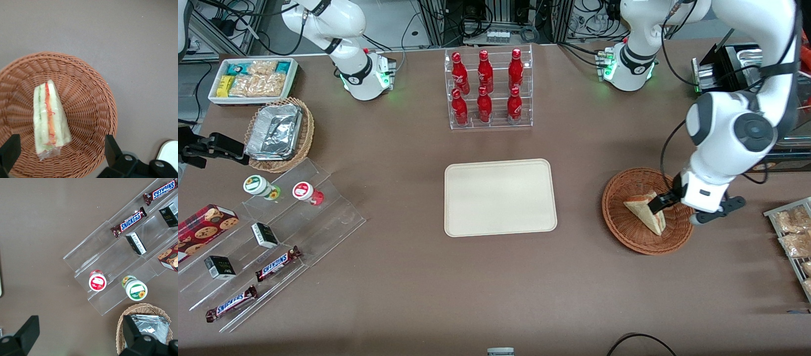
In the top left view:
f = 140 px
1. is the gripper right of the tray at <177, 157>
No.
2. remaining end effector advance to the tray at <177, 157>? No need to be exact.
Approx. 18 cm.
